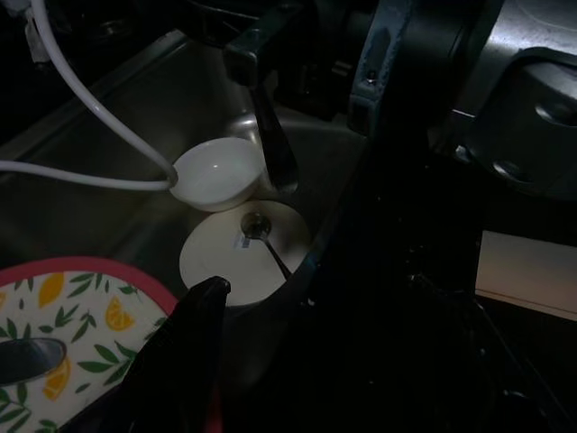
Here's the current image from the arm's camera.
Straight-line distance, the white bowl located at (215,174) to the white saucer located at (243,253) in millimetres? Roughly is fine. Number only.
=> 137
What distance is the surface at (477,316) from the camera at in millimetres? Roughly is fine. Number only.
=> 78
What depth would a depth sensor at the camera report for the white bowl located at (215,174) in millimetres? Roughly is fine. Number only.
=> 550
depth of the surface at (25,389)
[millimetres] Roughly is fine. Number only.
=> 161
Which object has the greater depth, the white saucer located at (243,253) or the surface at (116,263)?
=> white saucer located at (243,253)
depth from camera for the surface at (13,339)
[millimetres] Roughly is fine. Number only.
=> 171
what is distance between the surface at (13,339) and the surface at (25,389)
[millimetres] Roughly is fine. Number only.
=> 25
